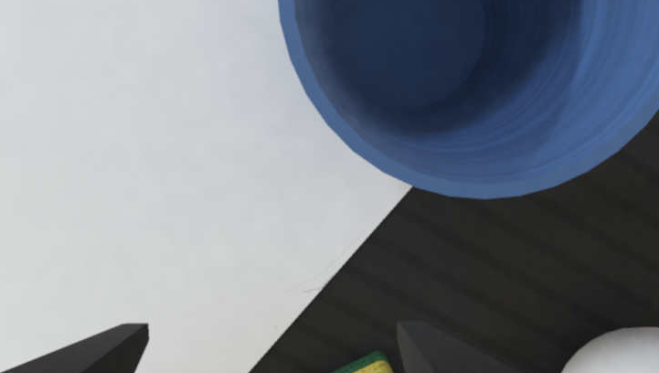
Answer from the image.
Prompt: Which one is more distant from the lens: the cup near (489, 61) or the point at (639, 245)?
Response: point at (639, 245)

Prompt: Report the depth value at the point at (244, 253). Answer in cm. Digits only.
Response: 19.2

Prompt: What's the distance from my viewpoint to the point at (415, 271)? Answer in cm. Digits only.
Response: 19.8

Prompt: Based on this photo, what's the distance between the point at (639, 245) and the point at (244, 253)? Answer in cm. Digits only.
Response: 15.1

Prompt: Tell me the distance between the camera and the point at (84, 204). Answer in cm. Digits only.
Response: 18.5

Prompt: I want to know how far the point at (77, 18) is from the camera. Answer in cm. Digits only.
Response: 17.4

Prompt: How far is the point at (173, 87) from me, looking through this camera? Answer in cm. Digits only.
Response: 18.0

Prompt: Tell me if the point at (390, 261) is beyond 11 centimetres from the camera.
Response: Yes

